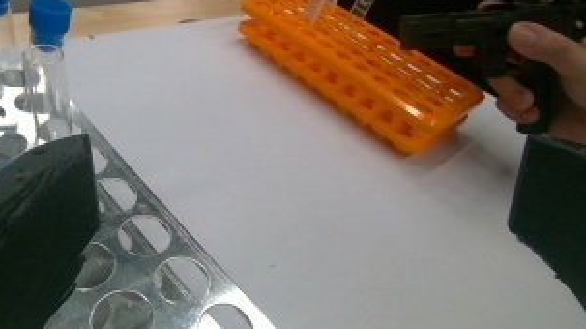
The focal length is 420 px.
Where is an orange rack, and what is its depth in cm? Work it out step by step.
Position in the image: (383, 82)
Opposite edges: (243, 2), (452, 127)
Apparent size = √((452 - 243)² + (127 - 2)²) = 244 px
True size ≈ 24.1 cm
Distance = focal length · true size / apparent size = 420 · 24.1 / 244 = 41.5 cm
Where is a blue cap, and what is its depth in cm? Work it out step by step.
Position in the image: (49, 10)
Opposite edges: (30, 18), (68, 22)
Apparent size = √((68 - 30)² + (22 - 18)²) = 38 px
True size ≈ 1.5 cm
Distance = focal length · true size / apparent size = 420 · 1.5 / 38 = 16.6 cm
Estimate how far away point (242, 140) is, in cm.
33.5
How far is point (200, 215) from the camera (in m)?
0.26
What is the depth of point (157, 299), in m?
0.14
